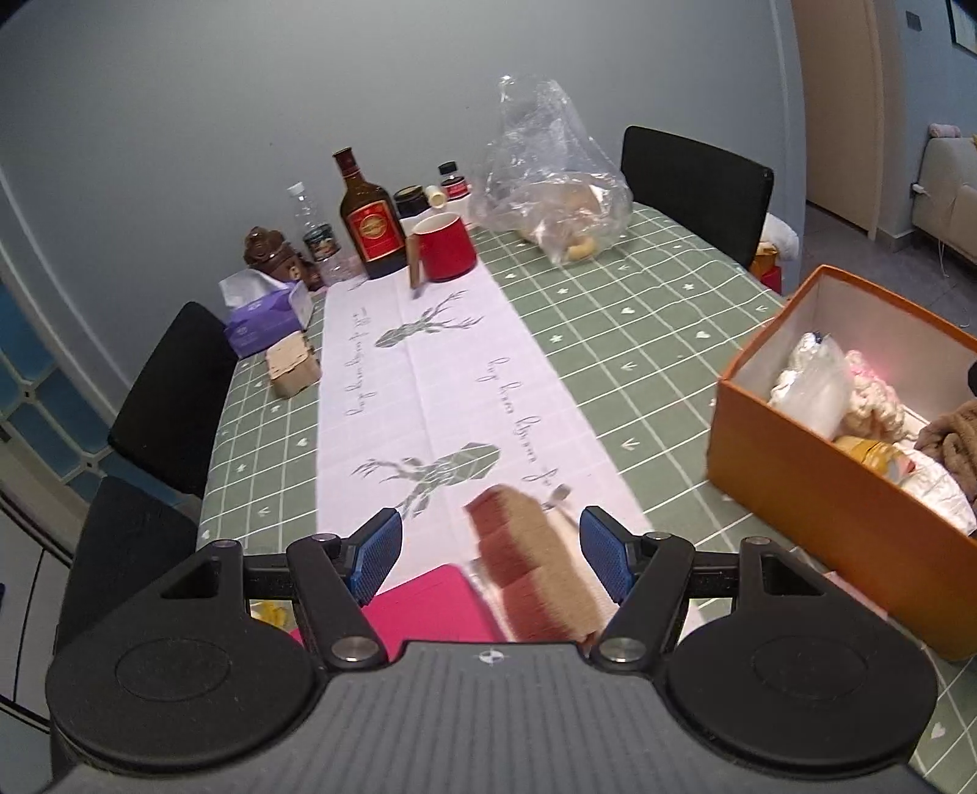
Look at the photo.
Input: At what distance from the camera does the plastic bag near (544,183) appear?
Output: It's about 60.1 centimetres away.
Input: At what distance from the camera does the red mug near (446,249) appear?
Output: It's about 69.4 centimetres away.
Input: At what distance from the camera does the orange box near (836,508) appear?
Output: It's about 23.4 centimetres away.
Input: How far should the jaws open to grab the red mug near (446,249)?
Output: Approximately 8.7 centimetres.
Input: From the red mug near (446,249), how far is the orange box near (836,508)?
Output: Close to 63.6 centimetres.
